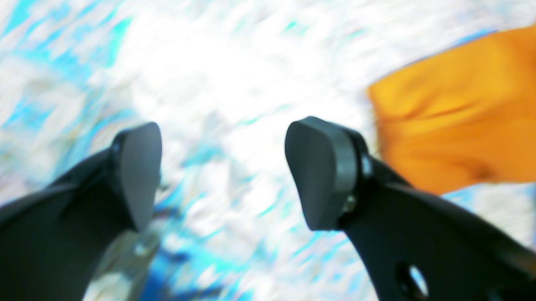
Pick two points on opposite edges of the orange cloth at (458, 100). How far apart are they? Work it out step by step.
Real size ≈ 13.5 cm
Edges: (452, 49), (470, 184)
Size in pixels = √((470 − 452)² + (184 − 49)²) = 136 px
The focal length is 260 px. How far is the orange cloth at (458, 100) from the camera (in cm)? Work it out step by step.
Depth = focal length × real size / size in pixels = 260 × 13.5 / 136 = 25.8 cm
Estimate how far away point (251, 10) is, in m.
0.236
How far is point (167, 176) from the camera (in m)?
0.216
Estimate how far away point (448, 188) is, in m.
0.244
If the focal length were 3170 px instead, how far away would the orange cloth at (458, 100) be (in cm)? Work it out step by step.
Depth = focal length × real size / size in pixels = 3170 × 13.5 / 136 = 314.7 cm
